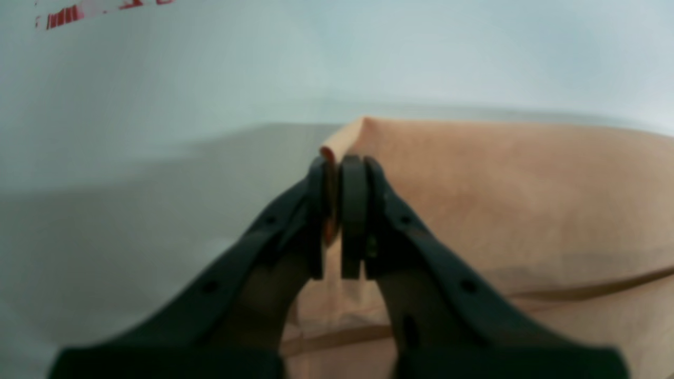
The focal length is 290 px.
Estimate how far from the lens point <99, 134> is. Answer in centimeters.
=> 15.5 cm or so.
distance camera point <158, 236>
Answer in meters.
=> 0.161 m or so.
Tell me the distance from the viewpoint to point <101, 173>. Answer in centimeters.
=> Close to 15.9 cm.
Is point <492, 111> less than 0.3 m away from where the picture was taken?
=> yes
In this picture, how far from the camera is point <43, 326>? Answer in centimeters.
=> Approximately 17.4 cm.
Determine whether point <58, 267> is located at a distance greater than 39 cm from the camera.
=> no
